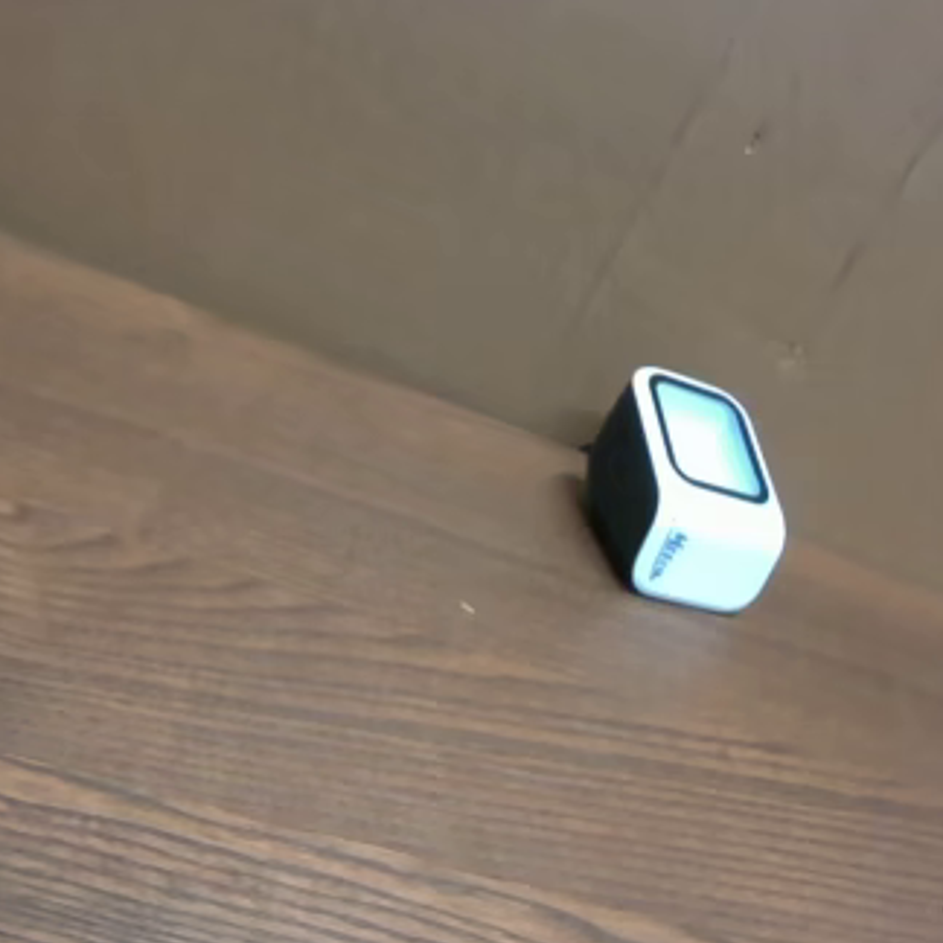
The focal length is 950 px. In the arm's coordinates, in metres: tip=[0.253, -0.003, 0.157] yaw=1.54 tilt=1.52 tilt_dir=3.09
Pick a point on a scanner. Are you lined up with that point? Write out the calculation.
Scanner: at (697, 490)
Going straight down, the gripper lands: below the image
Error right in the image: about 0.199 m
Error up in the image: about 0.382 m
Image right, in the arm's axes = (cos(yaw), sin(yaw)) = (cos(1.54), sin(1.54)) = (0.031, 1.000)
Image up, in the arm's axes = (-sin(yaw), cos(yaw)) = (-1.000, 0.031)
Move = error right * image right + error up * image up = 0.199 * (0.031, 1.000) + 0.382 * (-1.000, 0.031) = (-0.376, 0.211) m
Target = tip + move = (0.253, -0.003) + (-0.376, 0.211) = (-0.123, 0.208) m
Length of the move = sqrt((-0.376)^2 + 0.211^2) = 0.431 m
Lined up (within 0.02 m)? 0.431 >= 0.02, so no
